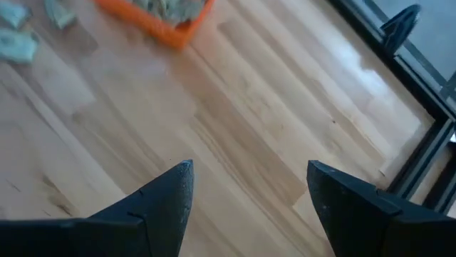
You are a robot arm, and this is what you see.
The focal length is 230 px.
From the hand's current position, the orange bin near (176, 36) is to the left.
The fingertips would come level with the orange bin after a forward move of 17.8cm.
In my own camera frame, to point at the orange bin I have to go up.
